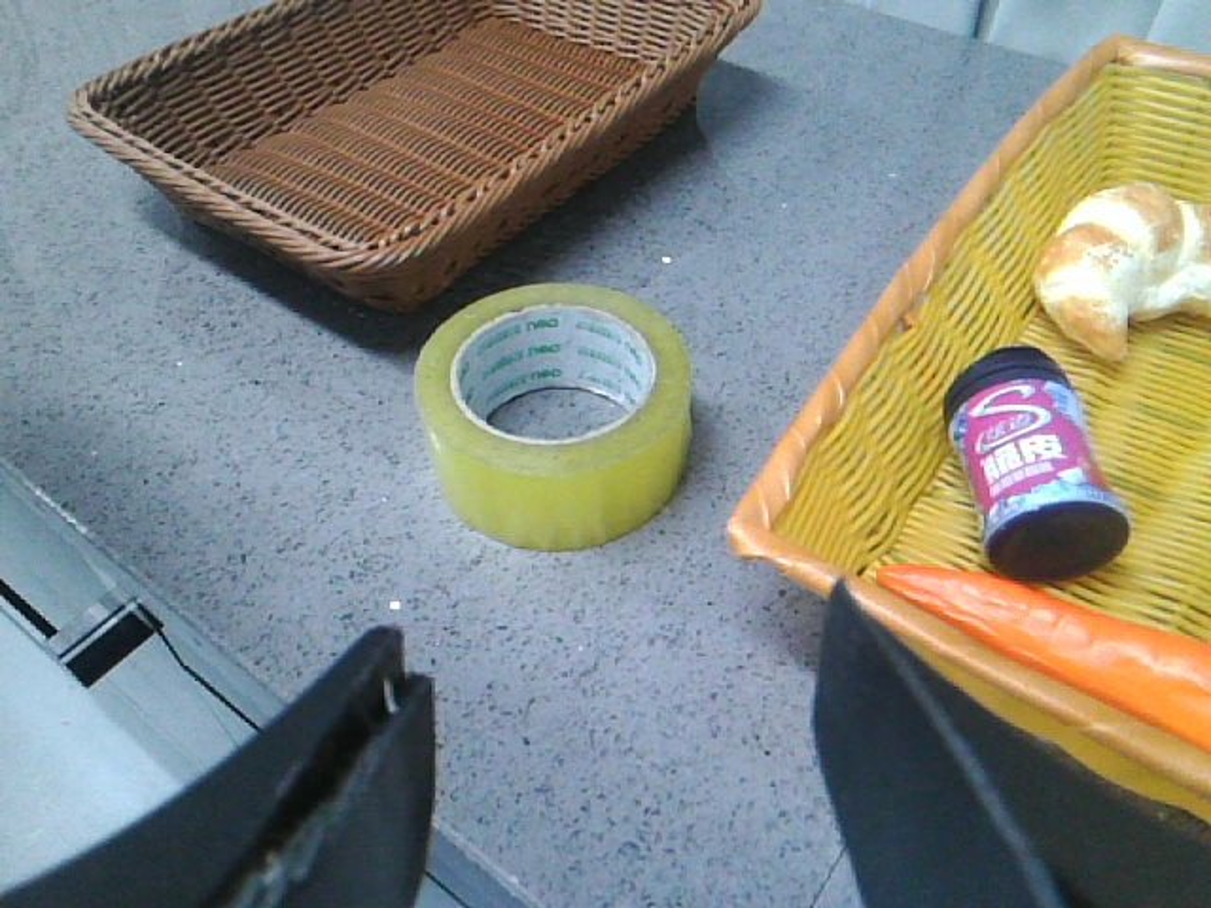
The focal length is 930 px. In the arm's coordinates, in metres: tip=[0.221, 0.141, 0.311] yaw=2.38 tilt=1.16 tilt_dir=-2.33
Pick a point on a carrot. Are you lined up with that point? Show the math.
Carrot: at (1145, 670)
Spot straight below the gripper: below the image
Offset right in the image ≈ 0.161 m
Offset up in the image ≈ 0.094 m
Image right, in the arm's axes = (cos(yaw), sin(yaw)) = (cos(2.38), sin(2.38)) = (-0.724, 0.690)
Image up, in the arm's axes = (-sin(yaw), cos(yaw)) = (-0.690, -0.724)
Move = offset right * image right + offset up * image up = 0.161 * (-0.724, 0.690) + 0.094 * (-0.690, -0.724) = (-0.181, 0.043) m
Target = tip + move = (0.221, 0.141) + (-0.181, 0.043) = (0.040, 0.184) m
Length of the move = sqrt((-0.181)^2 + 0.043^2) = 0.186 m
Lined up (within 0.02 m)? 0.186 >= 0.02, so no
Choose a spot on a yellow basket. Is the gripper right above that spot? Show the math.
Yellow basket: at (859, 490)
Spot straight below the gripper: below the image
Offset right in the image ≈ 0.090 m
Offset up in the image ≈ 0.170 m
Image right, in the arm's axes = (cos(yaw), sin(yaw)) = (cos(2.38), sin(2.38)) = (-0.724, 0.690)
Image up, in the arm's axes = (-sin(yaw), cos(yaw)) = (-0.690, -0.724)
Move = offset right * image right + offset up * image up = 0.090 * (-0.724, 0.690) + 0.170 * (-0.690, -0.724) = (-0.182, -0.061) m
Target = tip + move = (0.221, 0.141) + (-0.182, -0.061) = (0.039, 0.080) m
Length of the move = sqrt((-0.182)^2 + (-0.061)^2) = 0.192 m
Lined up (within 0.02 m)? 0.192 >= 0.02, so no
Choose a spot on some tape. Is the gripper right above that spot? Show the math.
Tape: at (536, 492)
Spot straight below the gripper: below the image
Offset right in the image ≈ -0.029 m
Offset up in the image ≈ 0.171 m
Image right, in the arm's axes = (cos(yaw), sin(yaw)) = (cos(2.38), sin(2.38)) = (-0.724, 0.690)
Image up, in the arm's axes = (-sin(yaw), cos(yaw)) = (-0.690, -0.724)
Move = offset right * image right + offset up * image up = -0.029 * (-0.724, 0.690) + 0.171 * (-0.690, -0.724) = (-0.097, -0.144) m
Target = tip + move = (0.221, 0.141) + (-0.097, -0.144) = (0.124, -0.003) m
Length of the move = sqrt((-0.097)^2 + (-0.144)^2) = 0.174 m
Lined up (within 0.02 m)? 0.174 >= 0.02, so no
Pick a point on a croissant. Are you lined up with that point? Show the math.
Croissant: at (1124, 260)
Spot straight below the gripper: below the image
Offset right in the image ≈ 0.225 m
Offset up in the image ≈ 0.285 m
Image right, in the arm's axes = (cos(yaw), sin(yaw)) = (cos(2.38), sin(2.38)) = (-0.724, 0.690)
Image up, in the arm's axes = (-sin(yaw), cos(yaw)) = (-0.690, -0.724)
Move = offset right * image right + offset up * image up = 0.225 * (-0.724, 0.690) + 0.285 * (-0.690, -0.724) = (-0.360, -0.051) m
Target = tip + move = (0.221, 0.141) + (-0.360, -0.051) = (-0.139, 0.090) m
Length of the move = sqrt((-0.360)^2 + (-0.051)^2) = 0.364 m
Lined up (within 0.02 m)? 0.364 >= 0.02, so no
